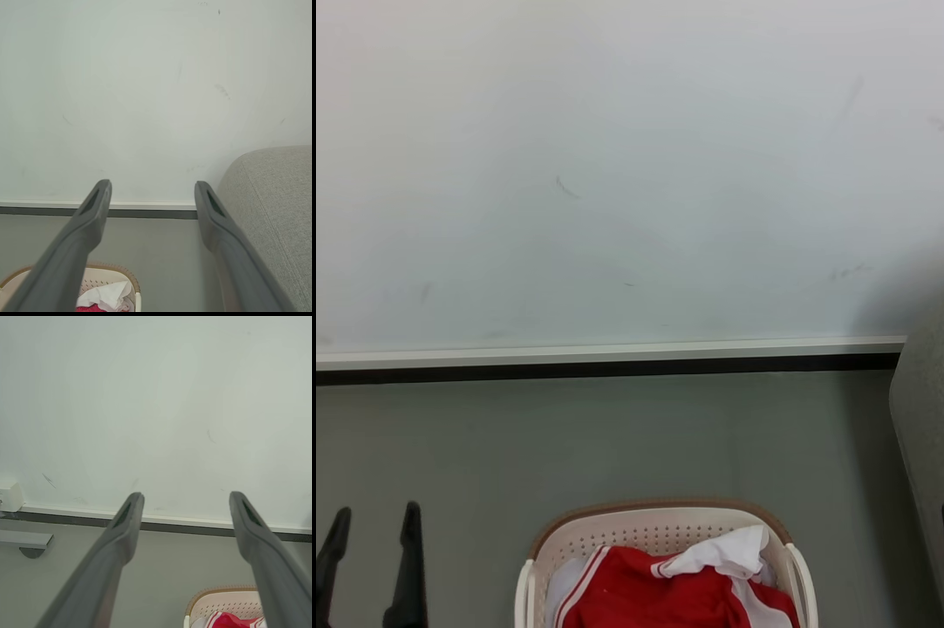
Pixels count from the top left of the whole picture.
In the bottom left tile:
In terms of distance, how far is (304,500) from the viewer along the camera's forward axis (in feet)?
2.15

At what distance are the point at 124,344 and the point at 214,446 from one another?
33.9 cm

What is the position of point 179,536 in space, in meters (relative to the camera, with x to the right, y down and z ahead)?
(0.085, 0.237, 0.758)

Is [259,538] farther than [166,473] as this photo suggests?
No

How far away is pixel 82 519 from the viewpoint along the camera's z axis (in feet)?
2.56

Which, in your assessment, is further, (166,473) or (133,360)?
(166,473)

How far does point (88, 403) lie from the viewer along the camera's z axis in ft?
1.92

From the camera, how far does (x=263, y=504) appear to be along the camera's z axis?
68.2cm

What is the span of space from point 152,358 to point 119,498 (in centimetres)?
43.1

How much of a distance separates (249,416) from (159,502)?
388mm

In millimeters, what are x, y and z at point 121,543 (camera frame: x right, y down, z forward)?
(-13, 26, 80)

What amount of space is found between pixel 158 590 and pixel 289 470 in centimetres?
52.8

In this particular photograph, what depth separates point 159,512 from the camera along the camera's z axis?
2.438ft

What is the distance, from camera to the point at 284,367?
0.48m

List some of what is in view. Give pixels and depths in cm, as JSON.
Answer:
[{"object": "basket", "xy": [224, 600], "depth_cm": 43.9}]

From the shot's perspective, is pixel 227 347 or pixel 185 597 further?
pixel 185 597

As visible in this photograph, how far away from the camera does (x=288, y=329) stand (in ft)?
1.46

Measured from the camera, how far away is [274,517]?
704 mm
